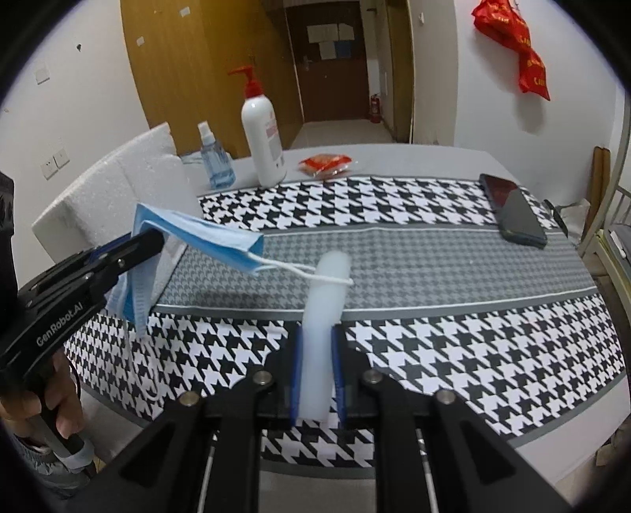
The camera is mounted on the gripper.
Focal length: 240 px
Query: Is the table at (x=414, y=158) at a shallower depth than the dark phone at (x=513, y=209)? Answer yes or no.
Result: no
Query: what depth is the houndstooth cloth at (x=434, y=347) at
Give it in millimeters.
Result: 167 mm
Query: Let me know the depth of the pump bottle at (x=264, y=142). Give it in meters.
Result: 0.314 m
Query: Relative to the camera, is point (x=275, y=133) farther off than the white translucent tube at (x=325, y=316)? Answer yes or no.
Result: yes
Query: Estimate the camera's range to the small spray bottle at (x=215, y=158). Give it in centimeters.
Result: 36.6 cm
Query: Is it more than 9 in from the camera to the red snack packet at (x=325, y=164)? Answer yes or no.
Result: yes
